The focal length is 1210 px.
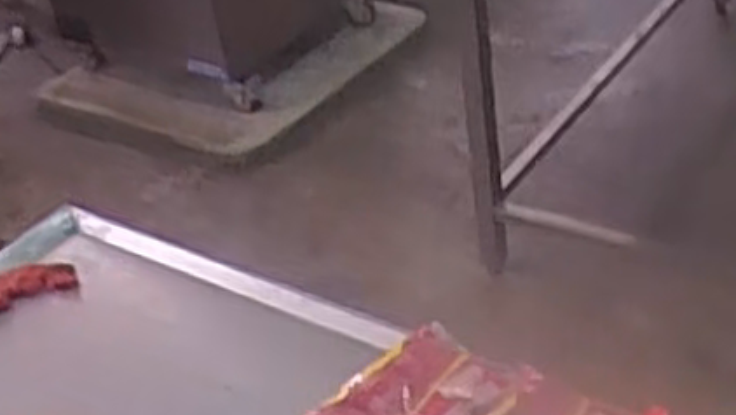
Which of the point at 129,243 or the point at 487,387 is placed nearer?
the point at 487,387

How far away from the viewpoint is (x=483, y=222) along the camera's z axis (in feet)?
6.678

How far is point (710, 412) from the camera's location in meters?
2.039

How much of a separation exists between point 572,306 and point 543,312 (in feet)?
0.199

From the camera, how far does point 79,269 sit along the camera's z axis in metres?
1.047

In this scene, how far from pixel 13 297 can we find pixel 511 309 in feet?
3.881

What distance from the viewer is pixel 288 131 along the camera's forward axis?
2.465m

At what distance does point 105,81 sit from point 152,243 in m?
1.709

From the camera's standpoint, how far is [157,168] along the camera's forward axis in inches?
99.84

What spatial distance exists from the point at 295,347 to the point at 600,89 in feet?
5.093

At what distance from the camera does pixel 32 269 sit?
40.99 inches

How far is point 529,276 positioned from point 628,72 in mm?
556

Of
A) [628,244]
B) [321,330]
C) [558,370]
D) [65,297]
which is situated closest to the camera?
[321,330]

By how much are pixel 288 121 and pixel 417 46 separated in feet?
1.057

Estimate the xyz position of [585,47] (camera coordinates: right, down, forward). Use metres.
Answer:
(0.500, -0.367, 2.770)

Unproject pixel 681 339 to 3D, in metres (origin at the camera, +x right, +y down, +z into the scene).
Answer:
(0.516, 0.217, 1.961)

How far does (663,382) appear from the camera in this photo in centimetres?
202.2

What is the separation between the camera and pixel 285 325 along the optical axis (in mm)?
956

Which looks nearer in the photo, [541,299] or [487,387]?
[487,387]

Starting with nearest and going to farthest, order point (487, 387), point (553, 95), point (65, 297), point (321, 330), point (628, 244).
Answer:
point (487, 387) → point (321, 330) → point (65, 297) → point (628, 244) → point (553, 95)

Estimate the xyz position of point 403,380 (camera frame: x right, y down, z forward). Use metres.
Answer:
(0.024, 0.117, 0.816)

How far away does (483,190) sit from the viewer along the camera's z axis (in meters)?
1.995

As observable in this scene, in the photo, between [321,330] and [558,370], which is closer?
[321,330]
